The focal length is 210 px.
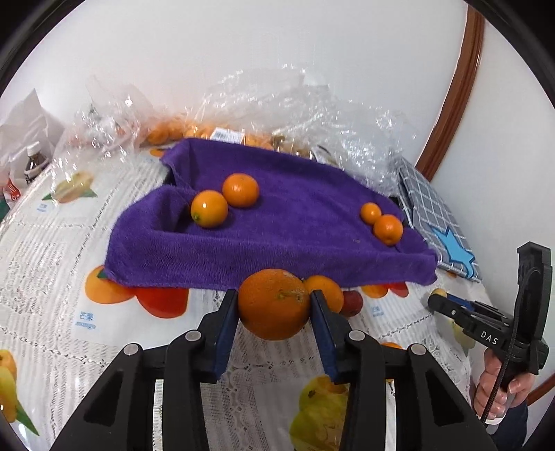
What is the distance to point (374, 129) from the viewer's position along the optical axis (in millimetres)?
318

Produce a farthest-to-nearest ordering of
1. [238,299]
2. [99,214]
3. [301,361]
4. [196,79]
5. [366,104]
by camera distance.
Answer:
[366,104]
[196,79]
[99,214]
[301,361]
[238,299]

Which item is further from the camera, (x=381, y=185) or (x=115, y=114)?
(x=381, y=185)

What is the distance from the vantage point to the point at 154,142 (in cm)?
29.7

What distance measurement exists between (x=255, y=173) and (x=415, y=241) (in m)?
0.259

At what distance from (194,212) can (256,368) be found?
0.134 meters

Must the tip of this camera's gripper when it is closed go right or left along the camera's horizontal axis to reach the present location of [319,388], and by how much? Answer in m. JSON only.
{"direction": "right", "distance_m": 0.031}

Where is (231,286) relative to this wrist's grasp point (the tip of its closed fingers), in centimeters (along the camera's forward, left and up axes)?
(2.5, 3.2, 0.0)

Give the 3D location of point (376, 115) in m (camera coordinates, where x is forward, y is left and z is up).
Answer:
(0.285, -0.172, 0.211)

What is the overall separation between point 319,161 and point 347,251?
0.214 metres

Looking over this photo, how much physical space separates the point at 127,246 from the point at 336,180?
1.074 ft

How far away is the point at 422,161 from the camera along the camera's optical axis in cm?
57.9

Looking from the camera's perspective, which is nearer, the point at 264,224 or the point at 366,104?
the point at 264,224

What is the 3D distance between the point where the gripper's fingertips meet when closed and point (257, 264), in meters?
0.030

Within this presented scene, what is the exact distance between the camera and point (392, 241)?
0.256 metres

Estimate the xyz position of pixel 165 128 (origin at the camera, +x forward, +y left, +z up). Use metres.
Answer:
(0.304, 0.193, 0.198)

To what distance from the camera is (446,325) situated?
0.195 meters

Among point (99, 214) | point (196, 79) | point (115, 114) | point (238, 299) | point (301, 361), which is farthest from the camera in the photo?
point (196, 79)

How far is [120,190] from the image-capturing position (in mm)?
197

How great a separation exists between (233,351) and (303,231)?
150mm

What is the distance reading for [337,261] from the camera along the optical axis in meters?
0.173

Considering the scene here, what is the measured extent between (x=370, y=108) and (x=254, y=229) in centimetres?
29.7

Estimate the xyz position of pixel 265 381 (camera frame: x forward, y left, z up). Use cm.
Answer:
(11.4, 0.5, -8.9)

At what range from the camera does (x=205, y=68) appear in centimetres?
31.6

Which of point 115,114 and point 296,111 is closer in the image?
point 115,114

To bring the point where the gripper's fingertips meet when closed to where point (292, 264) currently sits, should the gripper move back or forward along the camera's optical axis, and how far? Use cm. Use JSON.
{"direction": "forward", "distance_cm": 3.0}

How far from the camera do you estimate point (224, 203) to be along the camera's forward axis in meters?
0.188
